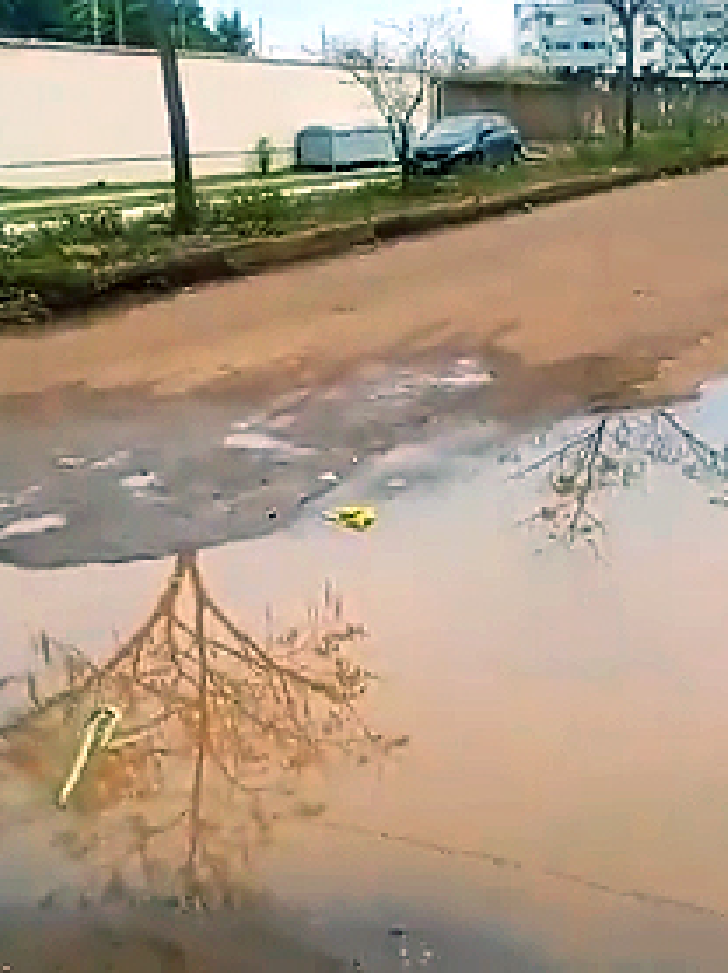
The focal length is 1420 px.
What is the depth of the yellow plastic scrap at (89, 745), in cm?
431.2
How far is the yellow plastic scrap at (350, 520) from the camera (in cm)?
645.7
